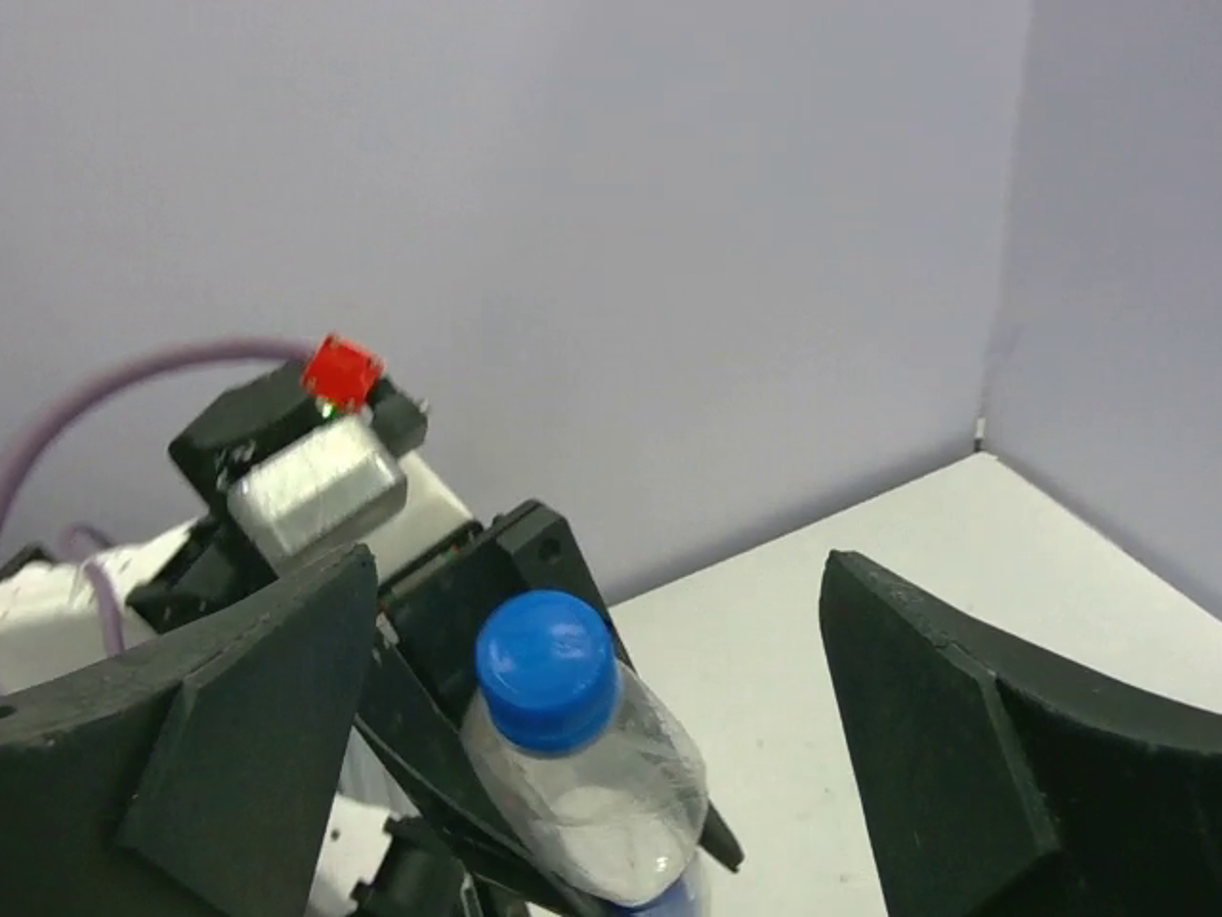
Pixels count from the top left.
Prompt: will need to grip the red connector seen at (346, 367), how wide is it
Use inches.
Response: about 0.7 inches

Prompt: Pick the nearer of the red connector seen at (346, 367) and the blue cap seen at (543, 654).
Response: the blue cap

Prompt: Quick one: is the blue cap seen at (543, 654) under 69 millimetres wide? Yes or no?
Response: yes

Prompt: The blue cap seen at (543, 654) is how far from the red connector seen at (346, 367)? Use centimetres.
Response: about 10.8 centimetres

